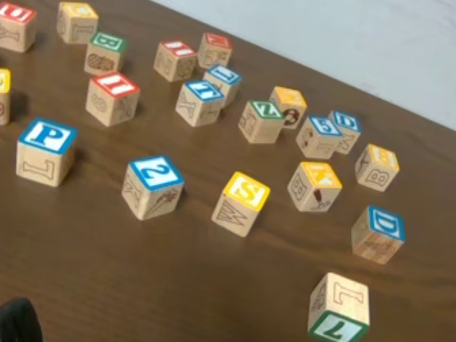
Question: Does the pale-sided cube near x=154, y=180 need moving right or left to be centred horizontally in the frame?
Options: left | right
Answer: right

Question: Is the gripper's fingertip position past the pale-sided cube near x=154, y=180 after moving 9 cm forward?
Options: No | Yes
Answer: No

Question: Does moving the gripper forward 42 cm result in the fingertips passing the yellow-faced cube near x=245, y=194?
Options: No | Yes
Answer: Yes

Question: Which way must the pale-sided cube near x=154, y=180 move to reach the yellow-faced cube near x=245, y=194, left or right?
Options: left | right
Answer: right

